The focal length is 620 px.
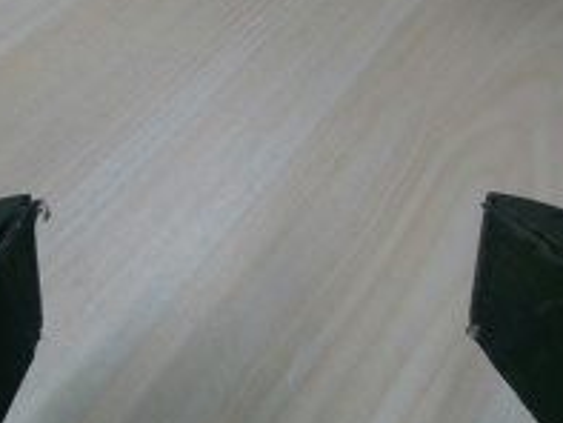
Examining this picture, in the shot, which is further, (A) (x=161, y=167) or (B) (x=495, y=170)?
(B) (x=495, y=170)

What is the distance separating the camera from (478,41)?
213 mm

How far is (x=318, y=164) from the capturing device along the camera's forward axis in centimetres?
17.0

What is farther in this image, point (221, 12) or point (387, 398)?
point (221, 12)

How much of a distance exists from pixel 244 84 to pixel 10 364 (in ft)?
0.39

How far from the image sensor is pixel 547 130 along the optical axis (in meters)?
0.20

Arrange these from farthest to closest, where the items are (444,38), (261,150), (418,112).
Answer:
(444,38)
(418,112)
(261,150)

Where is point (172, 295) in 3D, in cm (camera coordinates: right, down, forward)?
(-2.5, 1.9, 13.9)

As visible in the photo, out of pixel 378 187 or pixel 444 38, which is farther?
pixel 444 38

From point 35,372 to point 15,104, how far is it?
0.07 metres

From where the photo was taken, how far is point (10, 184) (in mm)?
143

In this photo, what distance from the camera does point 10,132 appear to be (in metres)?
0.15

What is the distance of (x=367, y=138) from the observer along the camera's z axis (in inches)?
7.02

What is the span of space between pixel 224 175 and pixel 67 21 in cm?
6.9

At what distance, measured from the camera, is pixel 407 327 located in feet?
0.49

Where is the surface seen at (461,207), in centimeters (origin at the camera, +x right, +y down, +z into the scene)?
(4.8, -0.1, 17.4)

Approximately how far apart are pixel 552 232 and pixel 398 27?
13.7 cm

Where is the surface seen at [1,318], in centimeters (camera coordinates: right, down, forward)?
(-3.5, 1.4, 7.5)

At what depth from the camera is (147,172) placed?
6.09 inches

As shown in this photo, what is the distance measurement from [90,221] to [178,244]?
0.86 inches

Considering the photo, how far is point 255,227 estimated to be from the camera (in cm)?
15.4

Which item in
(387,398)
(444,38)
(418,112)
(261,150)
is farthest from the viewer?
(444,38)
